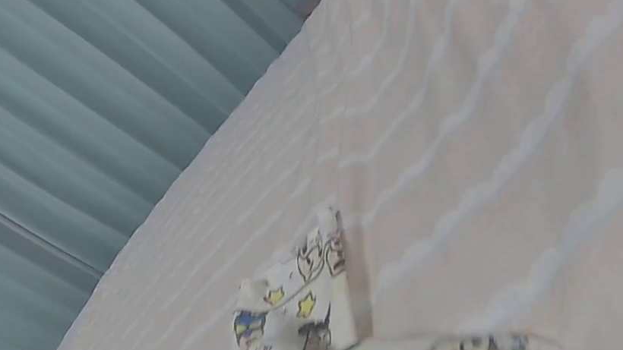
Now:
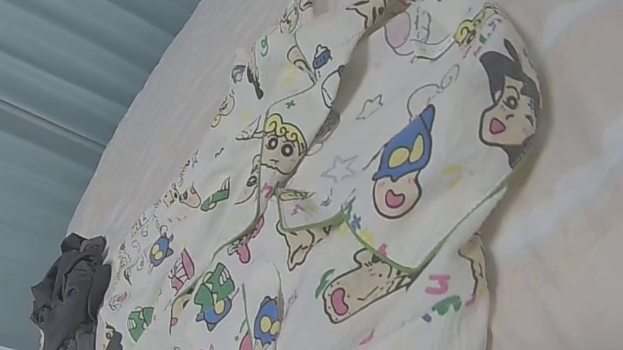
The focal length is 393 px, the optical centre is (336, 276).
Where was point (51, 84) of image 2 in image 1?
[48, 202]
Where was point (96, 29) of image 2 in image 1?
[98, 151]
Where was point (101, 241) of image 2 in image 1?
out of view
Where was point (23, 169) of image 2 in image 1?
[13, 283]
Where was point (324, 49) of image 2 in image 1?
out of view
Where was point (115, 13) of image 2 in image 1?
[118, 136]
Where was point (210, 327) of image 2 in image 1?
out of view
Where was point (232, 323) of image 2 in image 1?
out of view
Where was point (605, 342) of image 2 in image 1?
out of view
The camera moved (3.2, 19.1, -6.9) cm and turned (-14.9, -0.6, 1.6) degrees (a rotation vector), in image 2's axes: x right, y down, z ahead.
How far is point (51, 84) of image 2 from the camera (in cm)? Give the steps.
Same point in image 1: (48, 202)
Lens distortion: too large to triangulate
Depth by eye ≈ 129.0 cm
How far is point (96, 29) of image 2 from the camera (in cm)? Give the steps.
Same point in image 1: (98, 151)
Lens distortion: too large to triangulate
Depth by eye ≈ 122.6 cm
